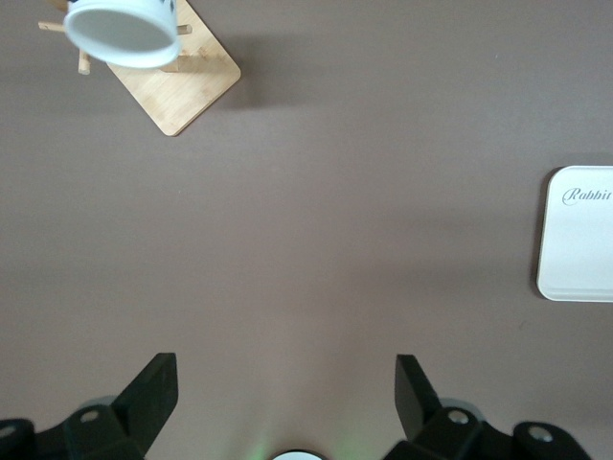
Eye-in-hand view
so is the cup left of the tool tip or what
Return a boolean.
True
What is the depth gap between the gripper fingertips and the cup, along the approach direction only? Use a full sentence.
The fingertips would come level with the cup after a forward move of 19.0 cm.
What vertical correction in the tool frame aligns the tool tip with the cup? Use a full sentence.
Relative to where the jaws point in the wrist view, the cup is 22.9 cm up.
